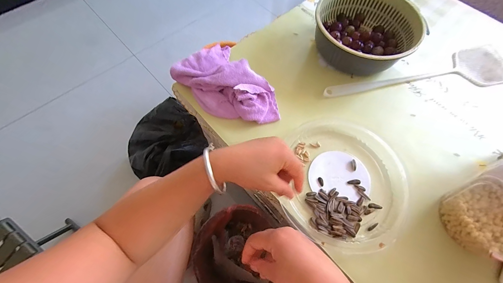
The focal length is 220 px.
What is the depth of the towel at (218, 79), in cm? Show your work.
Endpoints: (194, 53), (266, 123)
Physical span ≈ 20.6 cm
Span in the image = √((266 − 194)² + (123 − 53)²) = 100 px
Depth = focal length × physical span / span in the image = 220 × 20.6 / 100 = 45.3 cm
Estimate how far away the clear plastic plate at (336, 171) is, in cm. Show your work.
Endpoints: (344, 120), (344, 253)
Physical span ≈ 23.6 cm
Span in the image = 253 − 120 = 133 px
Depth = focal length × physical span / span in the image = 220 × 23.6 / 133 = 39.0 cm
